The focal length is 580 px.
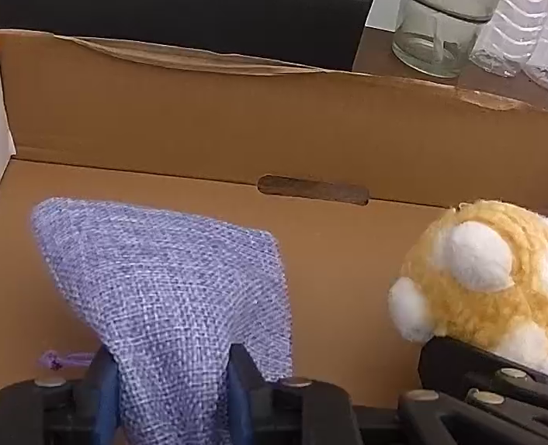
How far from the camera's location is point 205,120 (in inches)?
10.58

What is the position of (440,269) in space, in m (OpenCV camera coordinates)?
(0.054, 0.015, 0.182)

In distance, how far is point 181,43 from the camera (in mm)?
377

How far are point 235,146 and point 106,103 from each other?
6.6cm

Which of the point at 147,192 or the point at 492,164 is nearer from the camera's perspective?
the point at 147,192

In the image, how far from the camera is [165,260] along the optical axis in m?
0.162

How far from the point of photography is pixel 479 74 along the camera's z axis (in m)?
0.465

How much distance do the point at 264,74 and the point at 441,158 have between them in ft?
0.344

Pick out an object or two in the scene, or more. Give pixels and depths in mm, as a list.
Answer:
- cardboard box [303, 114]: 271 mm

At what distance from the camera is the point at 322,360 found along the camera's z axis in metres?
0.226

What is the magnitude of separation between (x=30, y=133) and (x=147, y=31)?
14.1 centimetres

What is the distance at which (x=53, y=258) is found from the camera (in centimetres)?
16.0

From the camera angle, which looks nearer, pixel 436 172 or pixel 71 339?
pixel 71 339

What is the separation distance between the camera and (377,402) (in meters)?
0.217

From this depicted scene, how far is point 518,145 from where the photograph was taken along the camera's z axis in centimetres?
29.1

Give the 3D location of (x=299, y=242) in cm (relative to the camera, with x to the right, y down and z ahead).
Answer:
(1.2, 0.9, 27.2)

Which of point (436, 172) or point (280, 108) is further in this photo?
point (436, 172)
